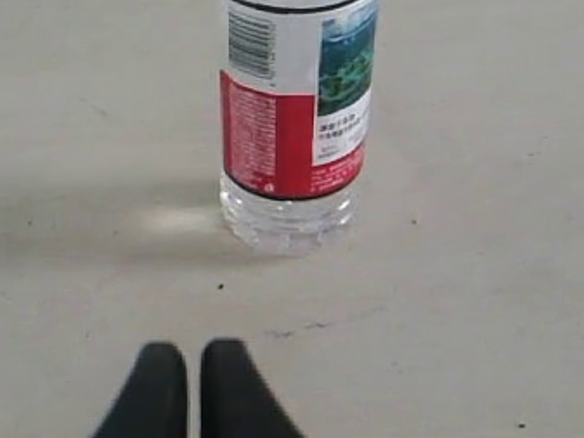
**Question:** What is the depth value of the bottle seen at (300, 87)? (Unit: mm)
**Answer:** 328

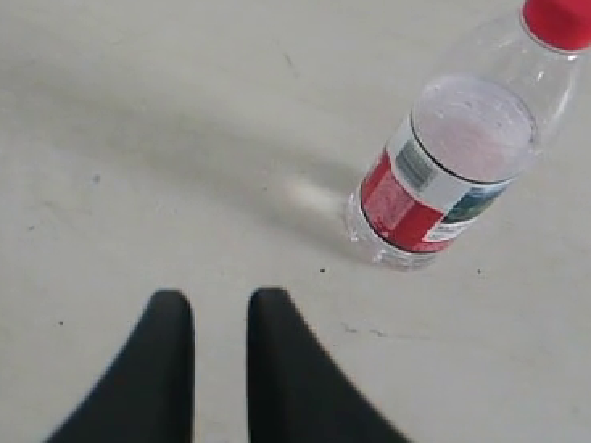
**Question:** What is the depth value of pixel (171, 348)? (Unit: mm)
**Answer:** 97

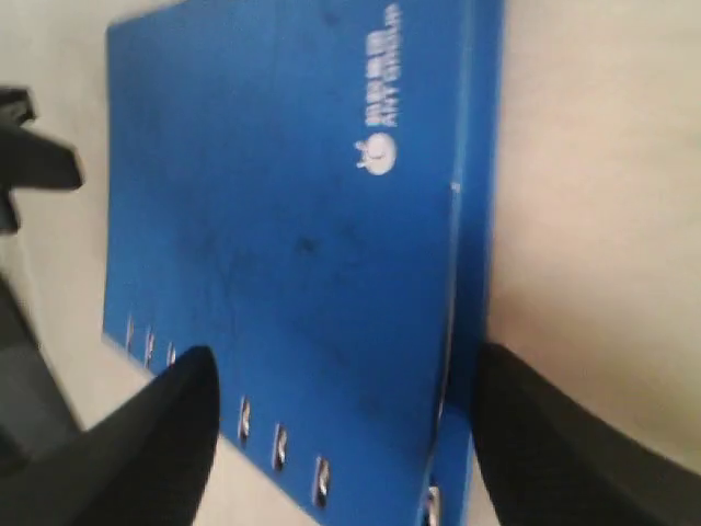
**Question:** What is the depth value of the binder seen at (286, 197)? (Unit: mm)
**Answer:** 148

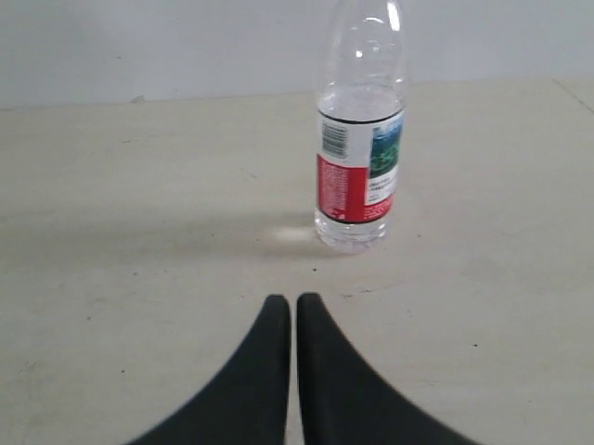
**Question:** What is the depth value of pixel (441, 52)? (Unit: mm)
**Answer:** 635

